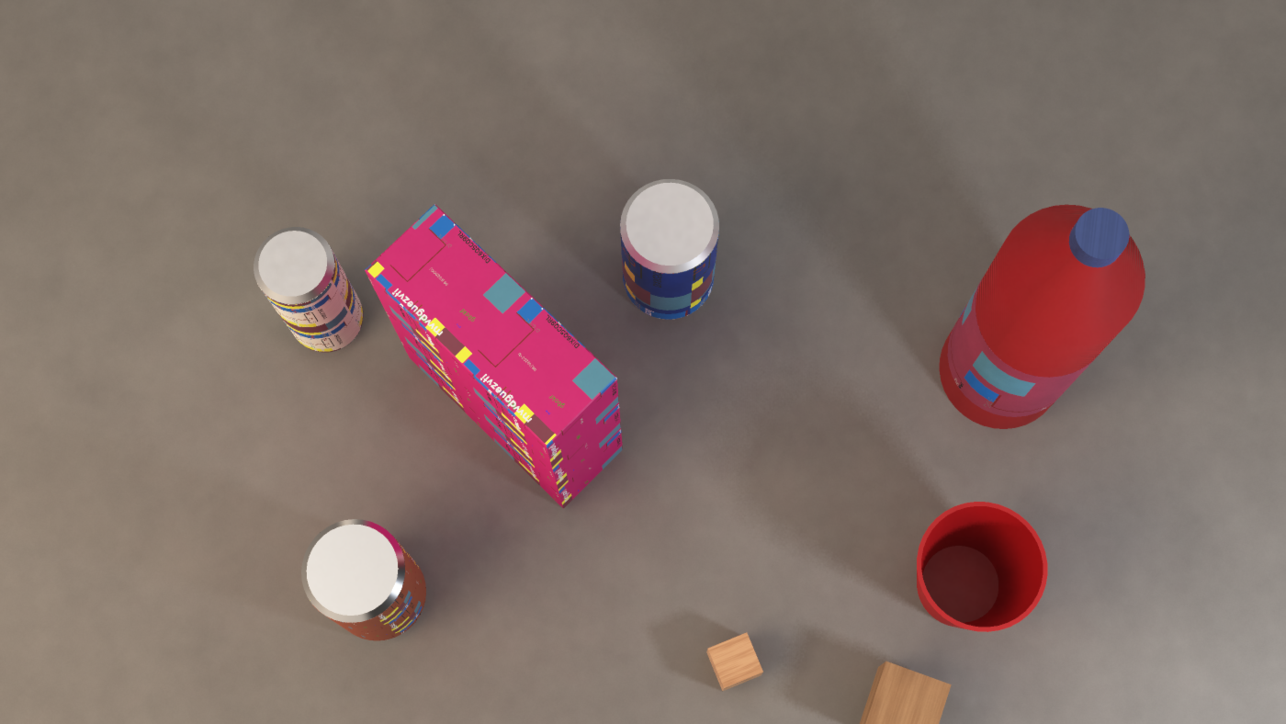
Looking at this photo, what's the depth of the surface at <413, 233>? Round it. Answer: 1.1m
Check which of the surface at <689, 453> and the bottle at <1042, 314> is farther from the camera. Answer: The surface at <689, 453>
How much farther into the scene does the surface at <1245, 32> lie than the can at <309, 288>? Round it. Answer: 0.2m
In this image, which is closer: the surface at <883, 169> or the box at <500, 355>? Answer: The box at <500, 355>
